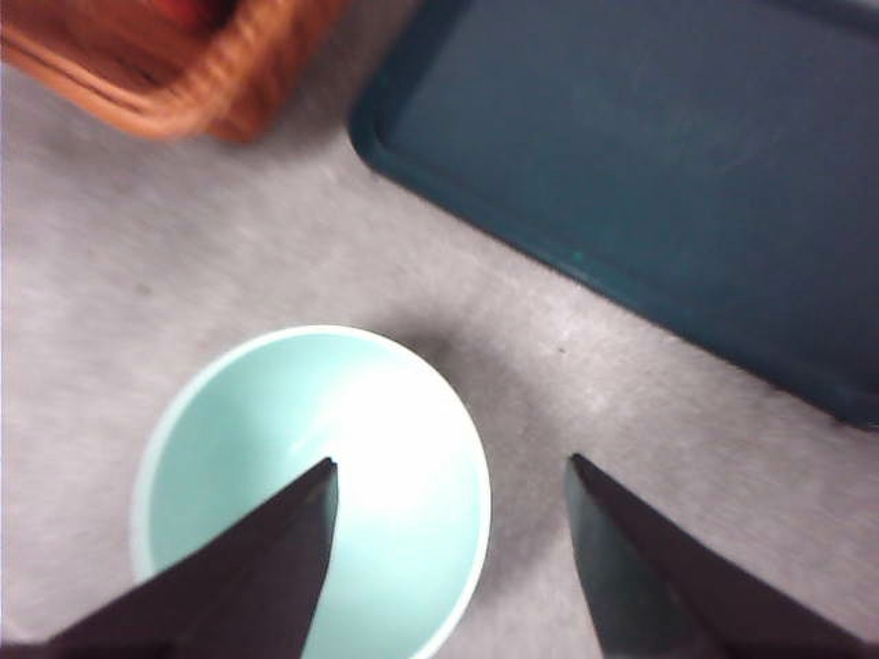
How much more forward travel do the fingers need to be level with the dark tray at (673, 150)? No need to be exact.
17 centimetres

Please estimate how far the basket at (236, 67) lies ahead of the gripper tips along its pointing axis. No need to be exact.
16 centimetres

With 6 centimetres more along my pointing direction, would I still be short of the teal bowl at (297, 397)? Reply YES or NO.
YES

